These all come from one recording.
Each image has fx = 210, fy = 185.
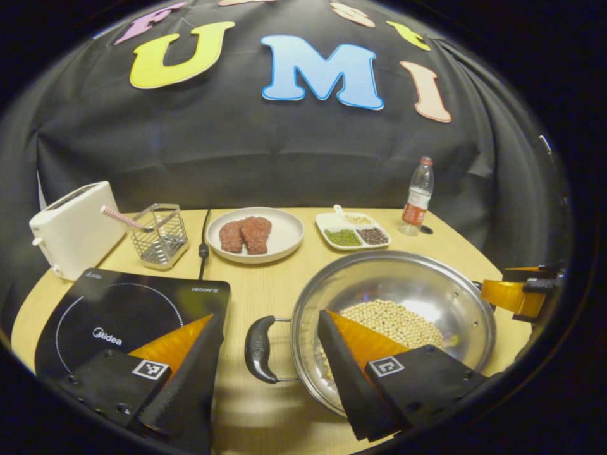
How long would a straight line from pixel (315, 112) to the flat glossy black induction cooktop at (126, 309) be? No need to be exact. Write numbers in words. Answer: six hundred thirty millimetres
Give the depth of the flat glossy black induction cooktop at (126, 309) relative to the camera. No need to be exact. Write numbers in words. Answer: one hundred fifty-seven millimetres
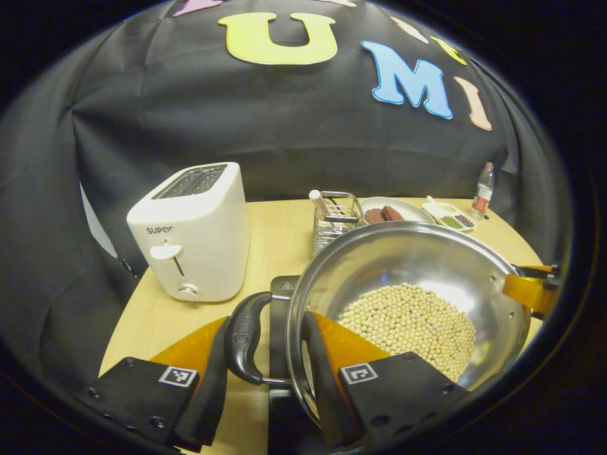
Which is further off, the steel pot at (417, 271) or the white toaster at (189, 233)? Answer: the steel pot
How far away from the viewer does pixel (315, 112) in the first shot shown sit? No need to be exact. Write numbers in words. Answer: four hundred seventy-five millimetres
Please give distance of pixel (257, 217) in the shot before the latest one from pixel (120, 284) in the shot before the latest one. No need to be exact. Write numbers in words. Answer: three hundred thirty-seven millimetres
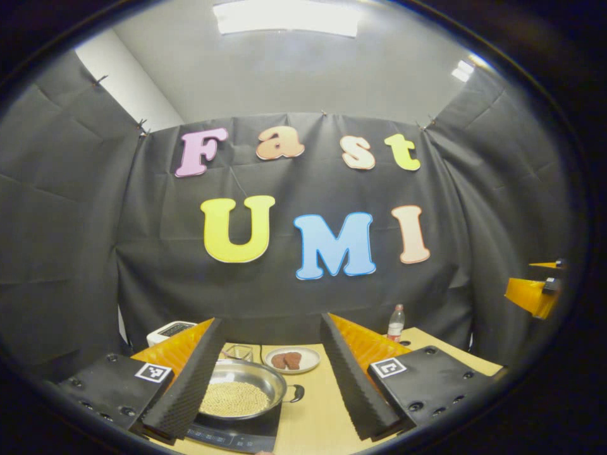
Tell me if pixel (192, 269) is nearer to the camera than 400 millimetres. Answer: nope
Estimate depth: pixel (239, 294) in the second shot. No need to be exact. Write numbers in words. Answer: two hundred eighty-eight millimetres
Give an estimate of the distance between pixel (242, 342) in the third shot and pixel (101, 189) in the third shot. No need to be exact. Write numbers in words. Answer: one thousand one hundred fourteen millimetres
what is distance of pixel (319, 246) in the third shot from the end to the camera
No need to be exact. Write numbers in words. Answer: four hundred thirty millimetres
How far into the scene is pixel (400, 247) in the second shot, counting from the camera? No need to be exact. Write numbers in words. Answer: two hundred forty-one millimetres
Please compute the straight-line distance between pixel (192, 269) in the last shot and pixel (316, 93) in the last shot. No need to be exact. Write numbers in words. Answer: two thousand three hundred twenty-three millimetres
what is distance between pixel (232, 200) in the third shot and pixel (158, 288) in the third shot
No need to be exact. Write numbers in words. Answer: six hundred twenty-four millimetres
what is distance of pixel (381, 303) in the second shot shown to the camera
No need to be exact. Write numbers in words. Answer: two hundred fifteen millimetres
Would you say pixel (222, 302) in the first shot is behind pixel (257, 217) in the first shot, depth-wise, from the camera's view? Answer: nope
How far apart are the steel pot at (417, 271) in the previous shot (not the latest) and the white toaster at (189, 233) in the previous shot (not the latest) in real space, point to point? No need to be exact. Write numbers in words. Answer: two hundred ninety-five millimetres
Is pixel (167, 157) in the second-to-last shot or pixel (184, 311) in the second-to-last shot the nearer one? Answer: pixel (184, 311) in the second-to-last shot
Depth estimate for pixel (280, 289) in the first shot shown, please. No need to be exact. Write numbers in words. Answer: three hundred nine millimetres
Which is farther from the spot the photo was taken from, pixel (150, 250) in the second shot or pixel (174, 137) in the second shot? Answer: pixel (174, 137) in the second shot
